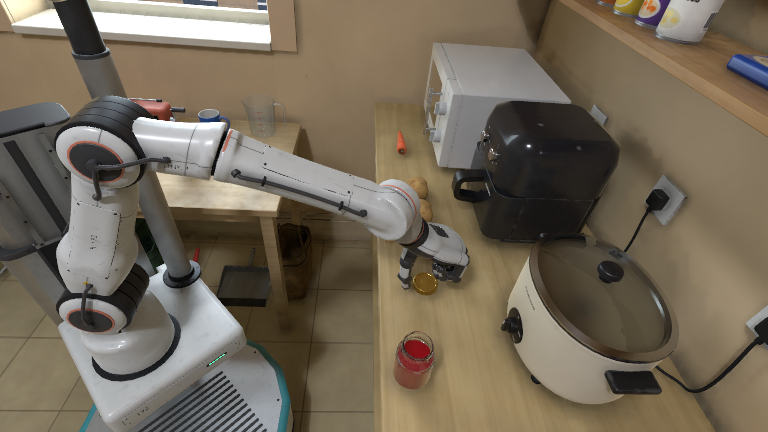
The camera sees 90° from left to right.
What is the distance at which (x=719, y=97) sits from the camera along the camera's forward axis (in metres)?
0.514

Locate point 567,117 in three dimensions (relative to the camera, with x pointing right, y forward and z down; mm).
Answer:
(453, 945, -243)

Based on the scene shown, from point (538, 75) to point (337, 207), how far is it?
0.995 meters

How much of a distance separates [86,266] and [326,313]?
1315mm

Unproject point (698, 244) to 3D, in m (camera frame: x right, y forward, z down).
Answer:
(0.643, 0.783, 0.058)

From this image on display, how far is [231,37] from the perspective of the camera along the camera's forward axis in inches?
59.21

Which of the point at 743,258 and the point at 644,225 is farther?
the point at 644,225

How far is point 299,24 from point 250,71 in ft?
0.952

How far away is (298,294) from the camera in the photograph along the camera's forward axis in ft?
6.096

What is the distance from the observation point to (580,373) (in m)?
0.654

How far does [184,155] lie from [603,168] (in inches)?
33.25

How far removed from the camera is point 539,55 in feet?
4.989

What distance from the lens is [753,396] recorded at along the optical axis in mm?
664

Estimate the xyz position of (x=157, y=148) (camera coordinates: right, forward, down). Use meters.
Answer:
(-0.298, 0.504, -0.089)

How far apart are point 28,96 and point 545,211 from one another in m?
2.095

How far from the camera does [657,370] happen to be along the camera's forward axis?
0.791 m

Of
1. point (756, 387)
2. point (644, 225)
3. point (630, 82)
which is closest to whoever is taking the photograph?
point (756, 387)

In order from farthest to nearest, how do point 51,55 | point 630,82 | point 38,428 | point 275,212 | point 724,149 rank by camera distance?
point 51,55 > point 38,428 > point 275,212 > point 630,82 > point 724,149

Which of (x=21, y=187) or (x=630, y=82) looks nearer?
(x=21, y=187)

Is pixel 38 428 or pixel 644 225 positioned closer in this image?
pixel 644 225

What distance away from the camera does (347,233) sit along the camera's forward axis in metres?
2.196

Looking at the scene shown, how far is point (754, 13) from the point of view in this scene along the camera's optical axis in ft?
2.261

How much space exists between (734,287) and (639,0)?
58.5 cm
